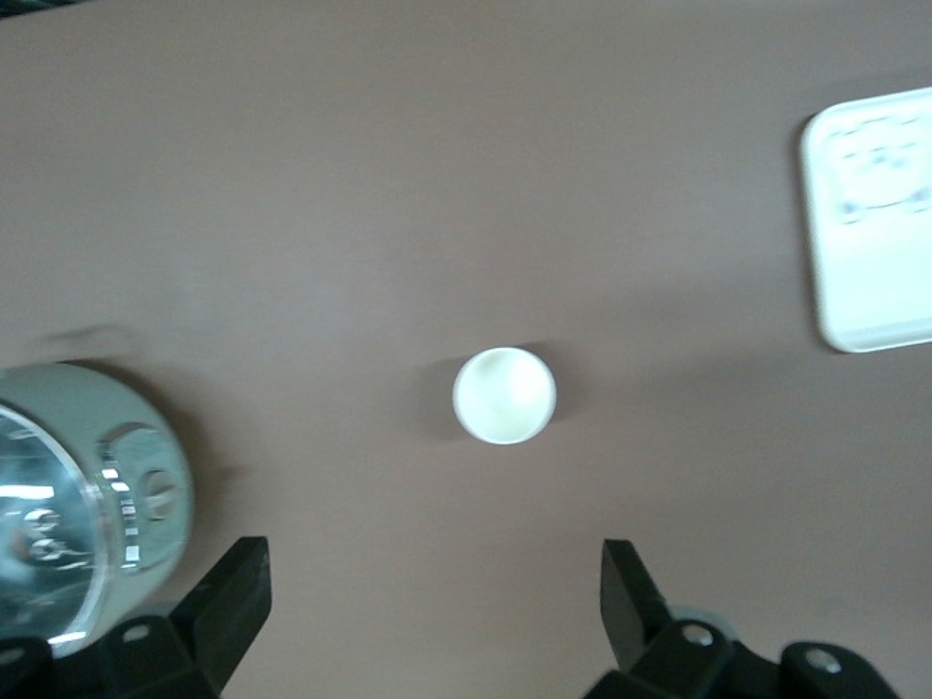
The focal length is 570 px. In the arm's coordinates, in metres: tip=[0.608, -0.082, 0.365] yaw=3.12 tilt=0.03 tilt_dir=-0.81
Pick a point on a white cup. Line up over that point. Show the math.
White cup: at (503, 389)
Going straight down, the gripper lands at: (467, 408)
Error right in the picture ≈ 0.031 m
Error up in the picture ≈ 0.010 m
Picture right, in the arm's axes = (cos(yaw), sin(yaw)) = (cos(3.12), sin(3.12)) = (-1.000, 0.022)
Picture up, in the arm's axes = (-sin(yaw), cos(yaw)) = (-0.022, -1.000)
Move = error right * picture right + error up * picture up = 0.031 * (-1.000, 0.022) + 0.010 * (-0.022, -1.000) = (-0.031, -0.009) m
Goal = tip + move = (0.608, -0.082) + (-0.031, -0.009) = (0.577, -0.091) m
Length of the move = sqrt((-0.031)^2 + (-0.009)^2) = 0.032 m
Lined up before the move (within 0.02 m)? 0.032 >= 0.02, so no
